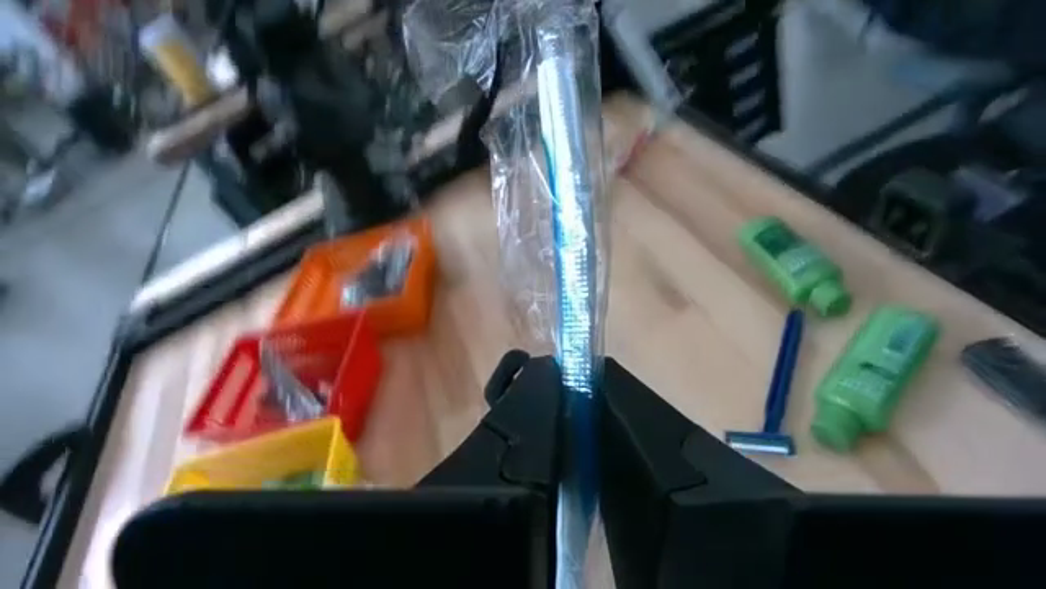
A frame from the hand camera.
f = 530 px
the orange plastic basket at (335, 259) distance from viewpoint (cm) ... 60.4
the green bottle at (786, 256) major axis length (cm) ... 10.2
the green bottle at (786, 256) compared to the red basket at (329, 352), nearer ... green bottle
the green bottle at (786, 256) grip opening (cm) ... 4.0
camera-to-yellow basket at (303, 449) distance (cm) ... 41.1
